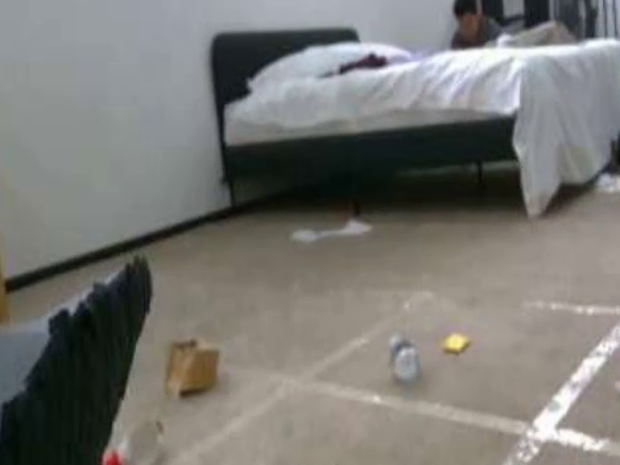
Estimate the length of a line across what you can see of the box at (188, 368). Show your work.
Real size ≈ 12.8 cm
Opposite edges: (168, 366), (218, 371)
Apparent size = √((218 − 168)² + (371 − 366)²) = 50 px
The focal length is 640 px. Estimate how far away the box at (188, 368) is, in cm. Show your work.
Distance from the camera = focal length × real size / apparent size = 640 × 12.8 / 50 = 163.8 cm
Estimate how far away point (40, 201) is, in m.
3.033
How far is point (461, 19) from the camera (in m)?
5.161
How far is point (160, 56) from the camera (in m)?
3.541
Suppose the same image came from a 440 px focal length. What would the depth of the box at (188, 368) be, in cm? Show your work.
Distance from the camera = focal length × real size / apparent size = 440 × 12.8 / 50 = 112.6 cm
